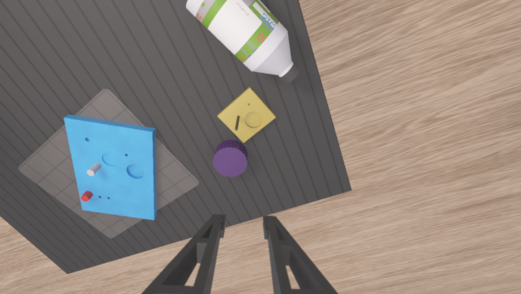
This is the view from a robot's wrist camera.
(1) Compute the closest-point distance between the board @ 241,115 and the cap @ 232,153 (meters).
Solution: 0.006 m
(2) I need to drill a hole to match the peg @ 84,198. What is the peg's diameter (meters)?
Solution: 0.016 m
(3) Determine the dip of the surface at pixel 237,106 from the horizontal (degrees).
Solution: 0 degrees
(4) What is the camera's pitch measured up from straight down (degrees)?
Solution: 28 degrees
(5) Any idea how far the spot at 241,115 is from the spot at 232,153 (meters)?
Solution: 0.066 m
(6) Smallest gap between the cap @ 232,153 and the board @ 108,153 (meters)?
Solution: 0.108 m
